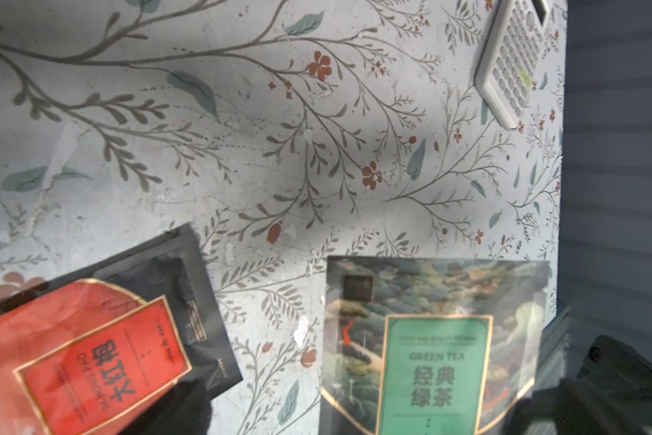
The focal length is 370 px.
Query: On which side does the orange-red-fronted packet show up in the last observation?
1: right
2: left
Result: 2
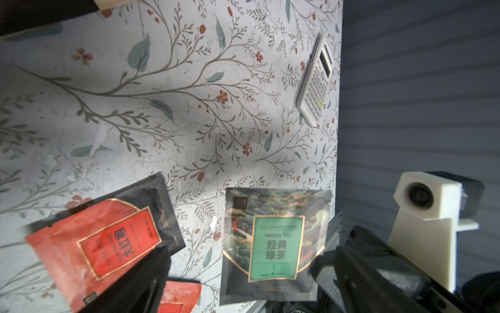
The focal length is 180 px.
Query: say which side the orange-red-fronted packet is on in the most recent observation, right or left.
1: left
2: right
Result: 1
